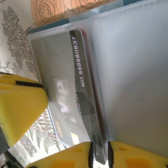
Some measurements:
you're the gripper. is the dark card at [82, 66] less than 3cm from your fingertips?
no
